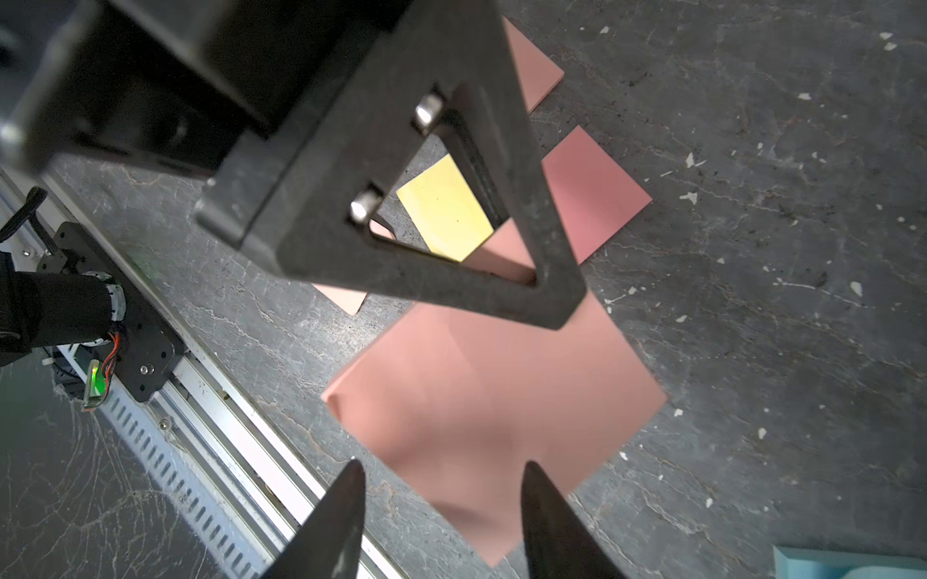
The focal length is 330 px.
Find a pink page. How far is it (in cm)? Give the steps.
Position in the image: (471, 394)
Edges: (405, 480), (596, 300)
Apparent size = √((596 - 405)² + (480 - 300)²) = 262 px
True size ≈ 8.0 cm
Distance from the camera = focal length × true size / apparent size = 330 × 8.0 / 262 = 10.1 cm
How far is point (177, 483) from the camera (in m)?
0.32
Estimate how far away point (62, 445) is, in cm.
34.7
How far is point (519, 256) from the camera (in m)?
0.09
